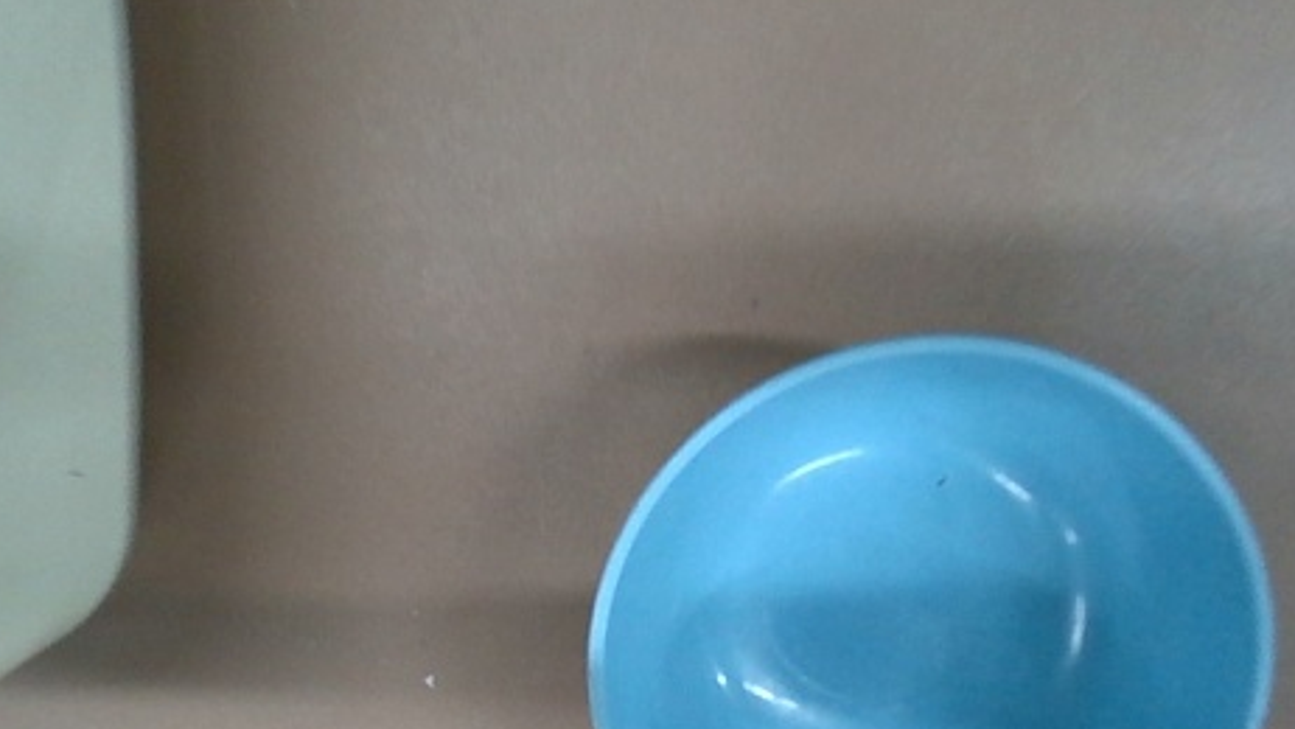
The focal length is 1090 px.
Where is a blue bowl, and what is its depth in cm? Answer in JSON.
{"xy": [937, 593], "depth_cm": 25.5}
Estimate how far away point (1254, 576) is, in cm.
21.5
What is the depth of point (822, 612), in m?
0.257
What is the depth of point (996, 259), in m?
0.251
